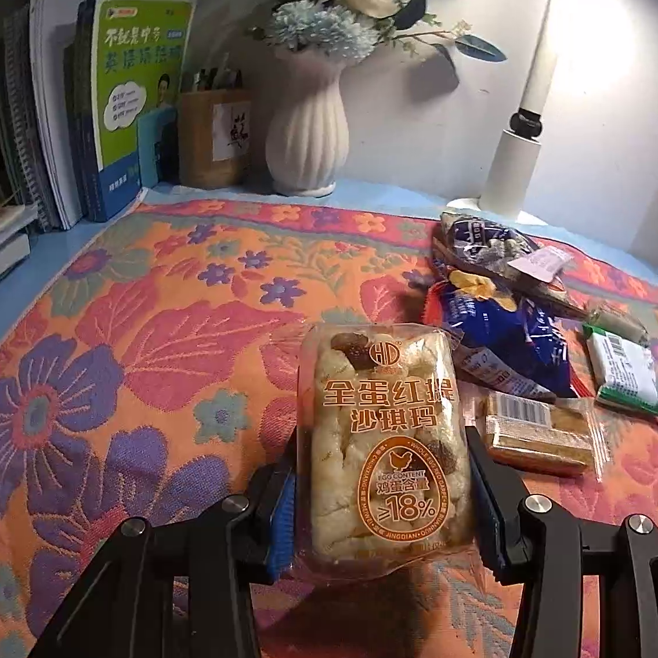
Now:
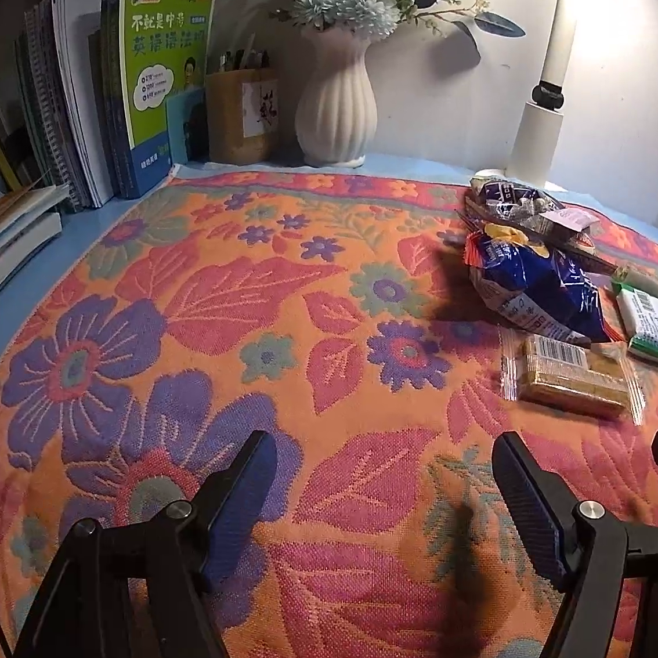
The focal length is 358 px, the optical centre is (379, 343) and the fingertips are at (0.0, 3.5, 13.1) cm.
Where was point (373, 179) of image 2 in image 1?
[340, 212]
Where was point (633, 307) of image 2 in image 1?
[604, 353]
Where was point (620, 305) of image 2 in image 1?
[590, 350]
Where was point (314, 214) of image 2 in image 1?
[277, 251]
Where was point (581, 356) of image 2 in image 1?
[544, 413]
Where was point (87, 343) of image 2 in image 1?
[48, 389]
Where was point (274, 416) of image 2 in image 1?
[227, 481]
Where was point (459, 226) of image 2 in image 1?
[426, 265]
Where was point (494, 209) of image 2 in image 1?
[462, 251]
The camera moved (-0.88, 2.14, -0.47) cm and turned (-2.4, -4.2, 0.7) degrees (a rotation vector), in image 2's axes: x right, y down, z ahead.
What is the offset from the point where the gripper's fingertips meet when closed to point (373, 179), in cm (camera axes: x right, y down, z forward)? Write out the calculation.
In image 1: (340, 212)
Lens distortion: too large to triangulate
Estimated depth ≈ 30.9 cm
Right of the camera ≈ -0.5 cm
Down from the camera ≈ -15.3 cm
From the fingertips = (right, down, depth) - fingertips = (-0.5, -15.3, 30.9) - (0.0, 3.5, 13.1) = (-0.5, -18.8, 17.8) cm
If I closed now, would that point be between the fingertips? no
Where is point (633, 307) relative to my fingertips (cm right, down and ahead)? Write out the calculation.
In image 1: (604, 353)
Lens distortion: too large to triangulate
Estimated depth ≈ 20.2 cm
Right of the camera ≈ 17.7 cm
Down from the camera ≈ -2.5 cm
From the fingertips = (right, down, depth) - fingertips = (17.7, -2.5, 20.2) - (0.0, 3.5, 13.1) = (17.7, -6.0, 7.1) cm
If I closed now, would that point be between the fingertips? no
